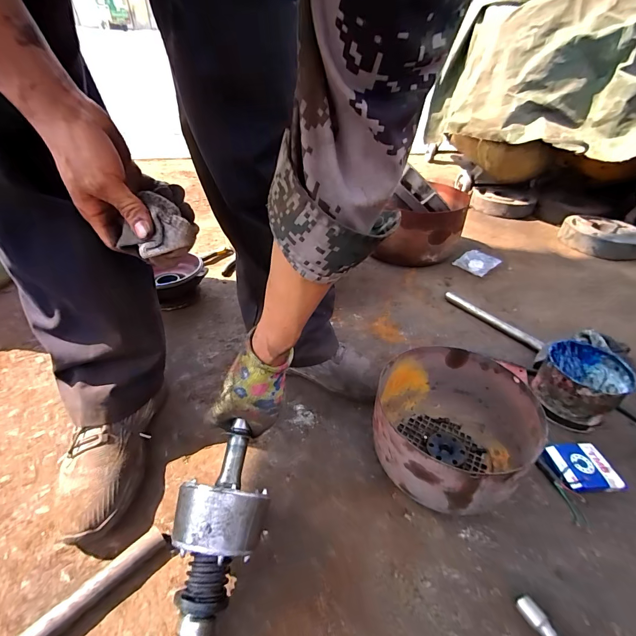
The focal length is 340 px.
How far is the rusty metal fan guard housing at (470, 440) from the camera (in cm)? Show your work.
Edges: (372, 430), (547, 430)
True size ≈ 25.4 cm
Apparent size = 547 - 372 = 175 px
Depth = focal length · true size / apparent size = 340 · 25.4 / 175 = 49.3 cm
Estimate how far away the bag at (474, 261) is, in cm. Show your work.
Edges: (452, 264), (502, 262)
True size ≈ 15.3 cm
Apparent size = √((502 - 452)² + (264 - 262)²) = 50 px
Depth = focal length · true size / apparent size = 340 · 15.3 / 50 = 104.0 cm
